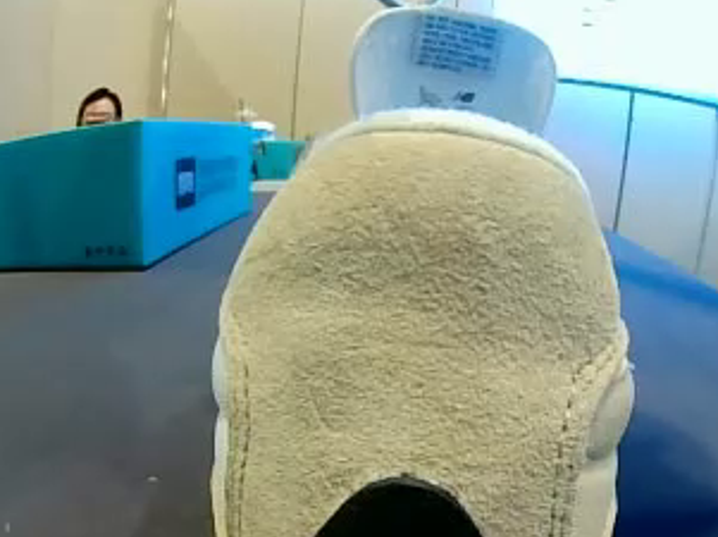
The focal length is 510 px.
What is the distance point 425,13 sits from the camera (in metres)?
0.126

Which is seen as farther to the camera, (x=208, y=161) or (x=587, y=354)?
(x=208, y=161)

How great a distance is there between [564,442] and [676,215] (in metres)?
2.313

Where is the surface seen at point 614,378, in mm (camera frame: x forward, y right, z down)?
(72, 41, 16)

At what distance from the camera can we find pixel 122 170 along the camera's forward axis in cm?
42.5

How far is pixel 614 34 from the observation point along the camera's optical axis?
57.63 inches

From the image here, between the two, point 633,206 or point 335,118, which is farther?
point 335,118

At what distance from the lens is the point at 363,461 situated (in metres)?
0.068

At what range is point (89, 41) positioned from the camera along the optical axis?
223.8 centimetres

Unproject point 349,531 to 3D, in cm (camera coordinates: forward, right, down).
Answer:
(6.1, -0.2, 3.5)

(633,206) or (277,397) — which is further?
(633,206)

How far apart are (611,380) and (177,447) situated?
173 millimetres

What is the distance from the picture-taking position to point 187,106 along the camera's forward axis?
8.764 ft

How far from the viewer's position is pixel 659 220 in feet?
6.428

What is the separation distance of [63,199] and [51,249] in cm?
5.5

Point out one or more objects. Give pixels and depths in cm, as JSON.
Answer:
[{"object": "shoe", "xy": [425, 375], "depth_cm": 7.0}]

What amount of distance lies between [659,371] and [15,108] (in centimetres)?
265.4

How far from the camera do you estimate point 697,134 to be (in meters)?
1.796
